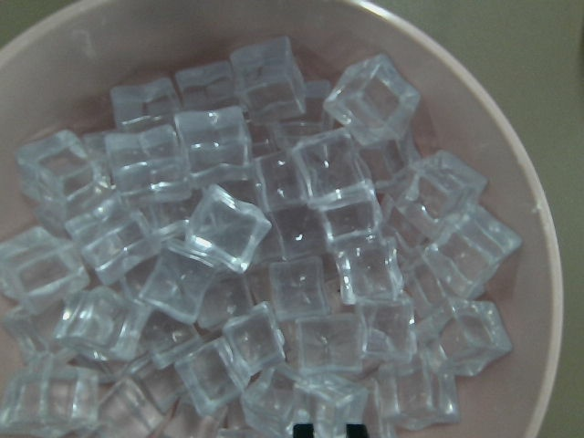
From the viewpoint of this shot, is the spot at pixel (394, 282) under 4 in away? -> No
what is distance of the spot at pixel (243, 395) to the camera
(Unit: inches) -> About 6.8 in
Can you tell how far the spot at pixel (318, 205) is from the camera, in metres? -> About 0.167 m
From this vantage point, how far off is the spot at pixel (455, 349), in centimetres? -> About 16.8 cm
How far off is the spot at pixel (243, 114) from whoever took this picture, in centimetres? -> About 16.0 cm
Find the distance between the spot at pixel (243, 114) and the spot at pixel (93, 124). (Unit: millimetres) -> About 57 mm
